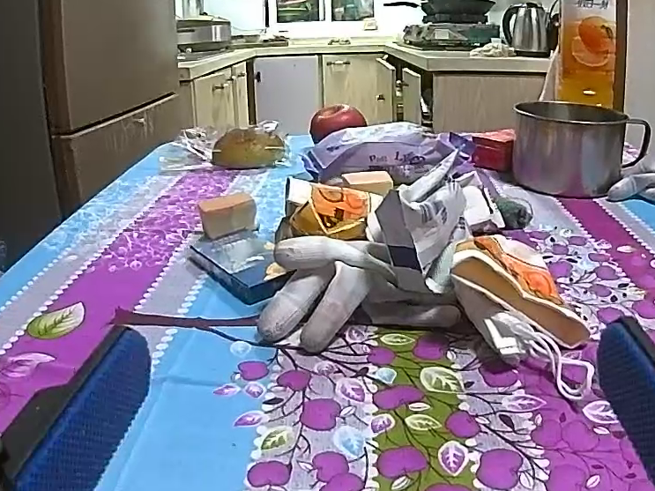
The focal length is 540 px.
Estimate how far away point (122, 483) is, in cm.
20.9
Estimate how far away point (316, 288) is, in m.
0.350
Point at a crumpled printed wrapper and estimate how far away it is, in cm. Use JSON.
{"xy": [427, 221], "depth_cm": 34.7}
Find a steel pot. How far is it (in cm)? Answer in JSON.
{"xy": [570, 150], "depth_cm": 59.4}
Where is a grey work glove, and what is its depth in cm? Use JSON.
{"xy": [335, 282], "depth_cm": 33.6}
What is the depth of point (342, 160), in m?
0.618
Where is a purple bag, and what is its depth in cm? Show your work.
Location: (385, 153)
Edges: (306, 151), (453, 152)
Size in the image = sqrt((453 - 306)**2 + (152 - 151)**2) = 147 px
Physical size ~ 18.0 cm
Depth = focal length * physical size / size in the image = 540 * 18.0 / 147 = 66.1 cm
